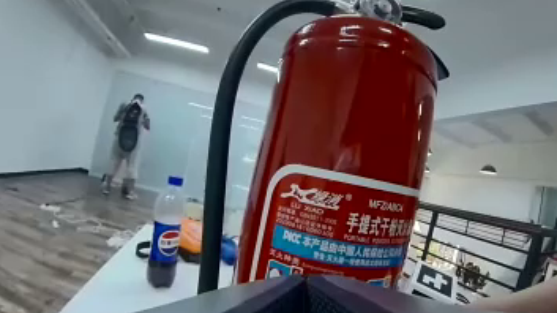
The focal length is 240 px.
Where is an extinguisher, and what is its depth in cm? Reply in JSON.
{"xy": [330, 206], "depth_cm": 12.4}
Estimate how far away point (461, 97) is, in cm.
279.1
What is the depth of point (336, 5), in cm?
18.4
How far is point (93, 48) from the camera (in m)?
3.408
